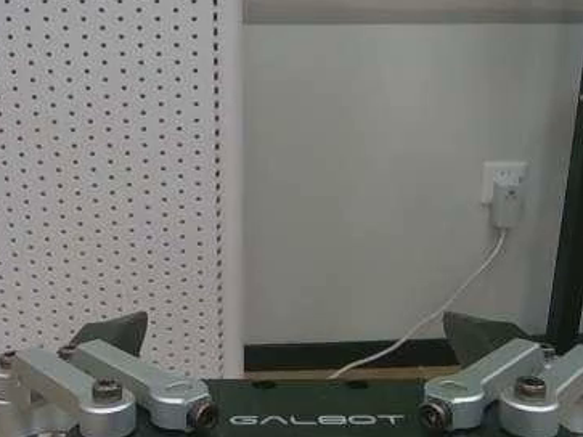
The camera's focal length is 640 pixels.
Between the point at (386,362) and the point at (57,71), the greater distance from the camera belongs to the point at (386,362).
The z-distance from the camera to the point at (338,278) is 1.3 metres.
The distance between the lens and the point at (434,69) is 1.1 metres.
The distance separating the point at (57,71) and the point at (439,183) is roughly 0.8 metres.
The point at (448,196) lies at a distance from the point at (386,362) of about 0.4 metres.
